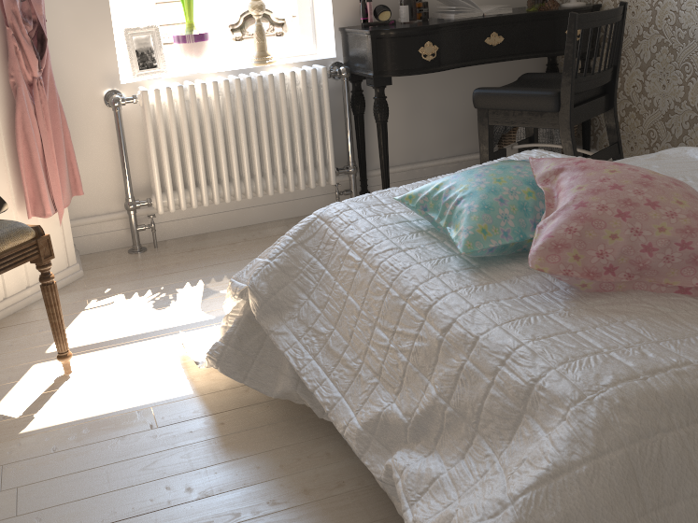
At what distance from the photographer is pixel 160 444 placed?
2.02 m

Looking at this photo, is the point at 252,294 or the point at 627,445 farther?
the point at 252,294

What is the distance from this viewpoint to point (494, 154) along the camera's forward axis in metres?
3.23

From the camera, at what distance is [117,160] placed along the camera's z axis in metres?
3.38

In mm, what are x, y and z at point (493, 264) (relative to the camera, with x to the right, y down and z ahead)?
(272, 5, 1584)

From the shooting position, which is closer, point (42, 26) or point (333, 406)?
point (333, 406)

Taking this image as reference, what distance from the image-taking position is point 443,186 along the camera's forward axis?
1.75 m

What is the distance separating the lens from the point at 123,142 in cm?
327

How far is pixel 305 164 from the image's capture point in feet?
11.8

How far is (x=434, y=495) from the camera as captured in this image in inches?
50.7

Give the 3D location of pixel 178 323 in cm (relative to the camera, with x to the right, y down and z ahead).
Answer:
(-56, 20, 269)

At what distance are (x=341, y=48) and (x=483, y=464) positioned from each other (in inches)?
105

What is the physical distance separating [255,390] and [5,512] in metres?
0.69

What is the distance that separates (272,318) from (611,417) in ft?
3.34

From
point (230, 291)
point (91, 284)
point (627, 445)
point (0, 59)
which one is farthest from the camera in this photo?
point (91, 284)

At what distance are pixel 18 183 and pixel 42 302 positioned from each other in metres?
0.44

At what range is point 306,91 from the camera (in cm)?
342

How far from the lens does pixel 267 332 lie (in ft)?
6.35

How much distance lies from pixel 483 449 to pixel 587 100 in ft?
7.04

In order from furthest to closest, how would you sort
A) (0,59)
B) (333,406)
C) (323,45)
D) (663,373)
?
(323,45) > (0,59) > (333,406) > (663,373)

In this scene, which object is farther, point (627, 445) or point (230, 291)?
point (230, 291)

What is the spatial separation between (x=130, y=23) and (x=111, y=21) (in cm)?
28

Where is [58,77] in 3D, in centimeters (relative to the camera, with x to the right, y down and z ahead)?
(-117, -73, 320)
